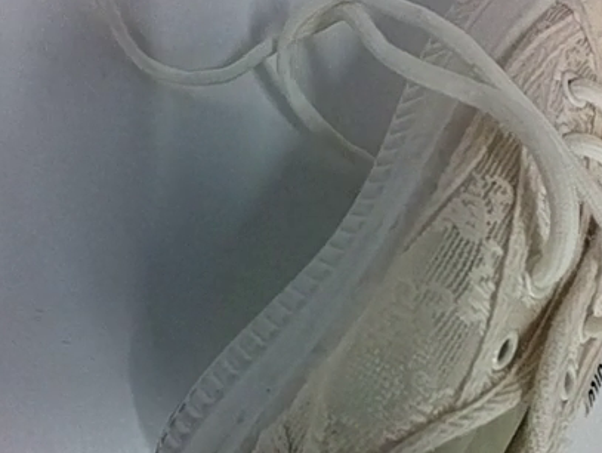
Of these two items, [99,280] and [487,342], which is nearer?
[487,342]

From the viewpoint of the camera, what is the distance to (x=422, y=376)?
0.073 metres

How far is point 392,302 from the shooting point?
0.077m

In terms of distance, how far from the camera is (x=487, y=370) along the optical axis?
3.00 inches

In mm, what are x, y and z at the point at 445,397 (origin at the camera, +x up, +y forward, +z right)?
(-26, 73, 23)

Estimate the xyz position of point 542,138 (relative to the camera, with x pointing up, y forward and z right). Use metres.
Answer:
(0.016, 0.080, 0.041)

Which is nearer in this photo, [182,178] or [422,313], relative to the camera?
[422,313]

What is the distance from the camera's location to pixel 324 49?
178mm

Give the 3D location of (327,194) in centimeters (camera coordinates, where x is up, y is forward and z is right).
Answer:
(1.1, 17.6, 0.9)

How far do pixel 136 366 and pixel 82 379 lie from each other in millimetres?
20

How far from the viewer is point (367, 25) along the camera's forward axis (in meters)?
0.163

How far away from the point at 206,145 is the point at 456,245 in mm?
109

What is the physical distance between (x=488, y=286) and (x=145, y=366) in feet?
0.400

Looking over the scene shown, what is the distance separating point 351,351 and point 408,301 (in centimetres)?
1.2

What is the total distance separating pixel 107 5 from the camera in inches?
6.24

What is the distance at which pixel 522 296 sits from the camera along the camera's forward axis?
0.080 m

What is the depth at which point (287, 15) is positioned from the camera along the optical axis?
0.175m

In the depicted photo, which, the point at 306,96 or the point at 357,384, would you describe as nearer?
the point at 357,384

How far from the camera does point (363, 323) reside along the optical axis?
7.7 centimetres

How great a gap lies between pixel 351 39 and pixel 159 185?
8.9 centimetres

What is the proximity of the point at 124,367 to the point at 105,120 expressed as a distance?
0.272 ft

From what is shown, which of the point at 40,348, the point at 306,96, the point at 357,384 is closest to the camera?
the point at 357,384

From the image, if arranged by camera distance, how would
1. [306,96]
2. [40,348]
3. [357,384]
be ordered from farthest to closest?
[306,96] → [40,348] → [357,384]
